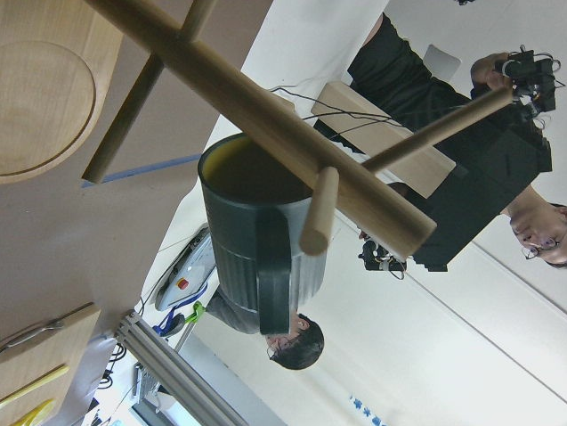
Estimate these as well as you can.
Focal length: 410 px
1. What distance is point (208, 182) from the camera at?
9.3 inches
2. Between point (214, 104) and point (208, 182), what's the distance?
1.7 inches
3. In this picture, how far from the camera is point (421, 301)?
101.3 inches
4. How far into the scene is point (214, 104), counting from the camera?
8.8 inches
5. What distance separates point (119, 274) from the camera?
25.5 inches
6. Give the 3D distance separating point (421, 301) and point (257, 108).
101.9 inches
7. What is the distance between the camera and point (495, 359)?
97.1 inches
